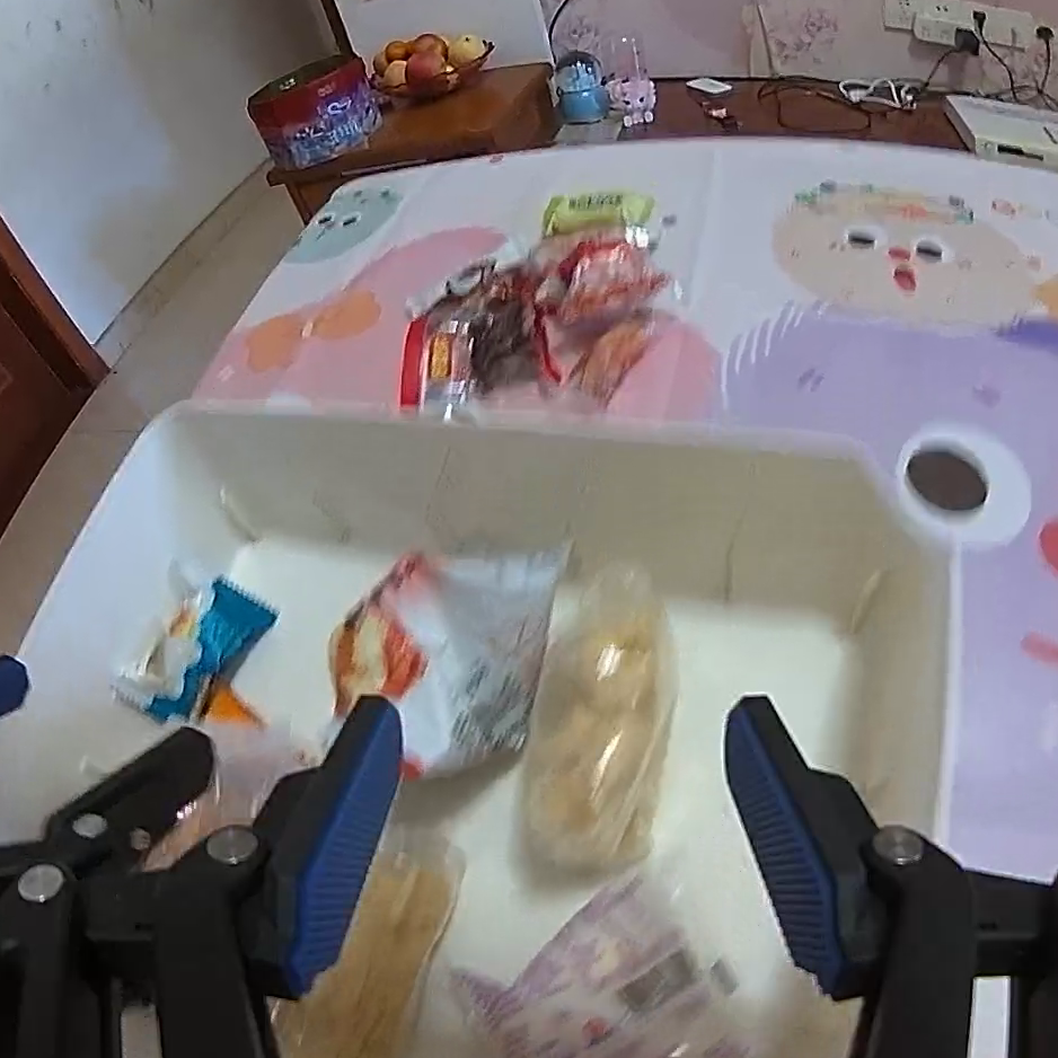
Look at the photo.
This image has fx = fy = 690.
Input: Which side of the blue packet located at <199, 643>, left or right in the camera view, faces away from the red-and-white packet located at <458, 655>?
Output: Left.
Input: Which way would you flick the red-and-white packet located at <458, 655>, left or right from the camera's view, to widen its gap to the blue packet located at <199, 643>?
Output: Right.
